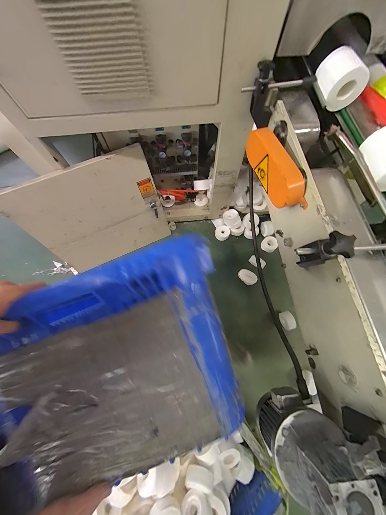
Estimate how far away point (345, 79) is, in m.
0.477
